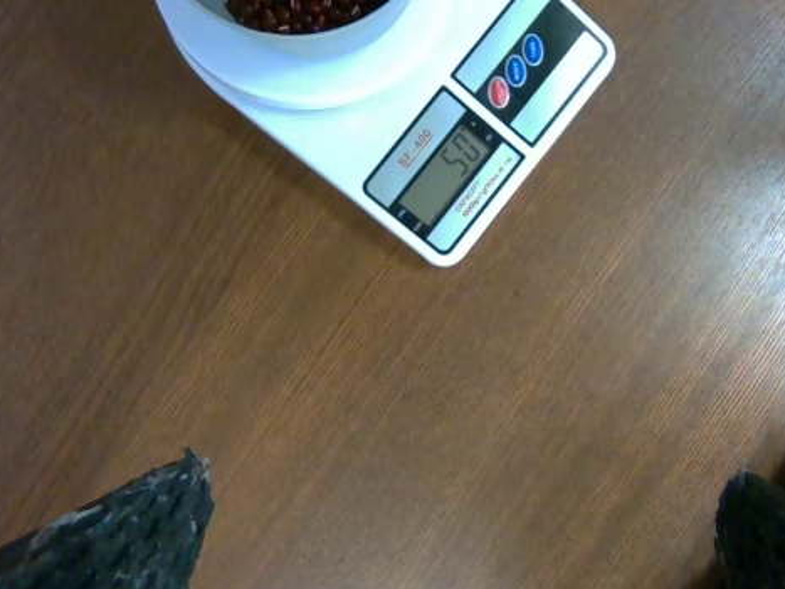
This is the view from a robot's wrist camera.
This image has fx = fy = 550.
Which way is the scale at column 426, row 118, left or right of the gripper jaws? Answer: left
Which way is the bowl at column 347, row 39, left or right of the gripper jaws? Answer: left
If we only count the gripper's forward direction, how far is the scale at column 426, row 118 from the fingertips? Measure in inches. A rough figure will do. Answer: 9 in
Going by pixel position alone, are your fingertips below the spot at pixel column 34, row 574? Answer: no
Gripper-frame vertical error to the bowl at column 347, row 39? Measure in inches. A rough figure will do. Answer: 3 in up
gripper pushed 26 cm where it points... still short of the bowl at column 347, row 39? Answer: no
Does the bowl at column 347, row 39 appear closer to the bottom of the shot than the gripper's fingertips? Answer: no
